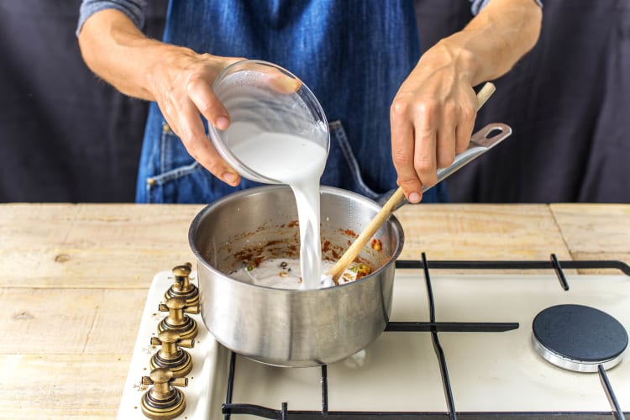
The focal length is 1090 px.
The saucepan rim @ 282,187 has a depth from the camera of 109.5 centimeters.
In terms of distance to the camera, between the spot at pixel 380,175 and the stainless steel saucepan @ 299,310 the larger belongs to the spot at pixel 380,175.
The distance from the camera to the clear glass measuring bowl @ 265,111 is 103.5 centimeters.
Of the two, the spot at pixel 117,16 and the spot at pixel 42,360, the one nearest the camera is the spot at pixel 42,360.
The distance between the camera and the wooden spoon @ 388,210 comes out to 102.5 centimeters.
